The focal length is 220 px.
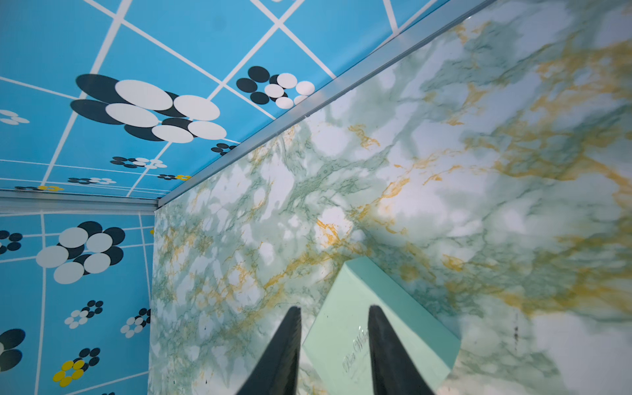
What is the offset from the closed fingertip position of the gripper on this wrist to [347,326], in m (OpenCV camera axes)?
(0.014, 0.044, 0.073)

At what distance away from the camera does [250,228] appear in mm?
317

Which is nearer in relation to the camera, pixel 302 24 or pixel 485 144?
pixel 485 144

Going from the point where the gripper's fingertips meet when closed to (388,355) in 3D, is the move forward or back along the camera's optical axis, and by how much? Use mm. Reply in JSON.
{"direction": "back", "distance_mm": 28}

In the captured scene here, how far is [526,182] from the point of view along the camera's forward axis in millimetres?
140

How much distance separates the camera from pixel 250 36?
8.19 inches

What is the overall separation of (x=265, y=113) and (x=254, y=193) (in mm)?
108

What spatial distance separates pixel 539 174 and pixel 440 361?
122 mm

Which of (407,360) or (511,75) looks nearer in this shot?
(407,360)

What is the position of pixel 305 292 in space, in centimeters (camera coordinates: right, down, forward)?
(-2.4, 10.1, 24.2)

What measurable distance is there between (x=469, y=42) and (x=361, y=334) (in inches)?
8.62

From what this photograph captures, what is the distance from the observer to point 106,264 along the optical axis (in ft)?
1.884

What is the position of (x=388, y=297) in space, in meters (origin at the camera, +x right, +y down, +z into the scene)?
(0.043, 0.070, 0.160)

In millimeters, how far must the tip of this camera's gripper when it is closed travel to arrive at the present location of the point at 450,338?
106

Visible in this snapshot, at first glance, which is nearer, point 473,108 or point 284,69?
point 473,108

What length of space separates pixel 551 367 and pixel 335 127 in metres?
0.228

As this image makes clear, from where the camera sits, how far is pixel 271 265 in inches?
11.09

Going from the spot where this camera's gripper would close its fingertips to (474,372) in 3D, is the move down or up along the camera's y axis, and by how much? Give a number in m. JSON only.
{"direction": "down", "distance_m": 0.060}

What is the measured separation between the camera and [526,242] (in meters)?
0.137

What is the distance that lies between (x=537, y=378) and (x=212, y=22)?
0.335m

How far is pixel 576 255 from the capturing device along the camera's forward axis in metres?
0.123

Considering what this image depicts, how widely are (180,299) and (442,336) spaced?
49.8cm

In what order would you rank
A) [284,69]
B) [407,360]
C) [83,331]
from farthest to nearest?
1. [83,331]
2. [284,69]
3. [407,360]

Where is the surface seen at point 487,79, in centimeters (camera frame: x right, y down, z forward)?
(11.3, -7.6, 15.7)

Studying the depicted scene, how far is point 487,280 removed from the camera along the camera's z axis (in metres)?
0.147

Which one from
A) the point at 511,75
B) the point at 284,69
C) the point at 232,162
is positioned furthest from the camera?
the point at 232,162

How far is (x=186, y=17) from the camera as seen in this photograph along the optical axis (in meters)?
0.187
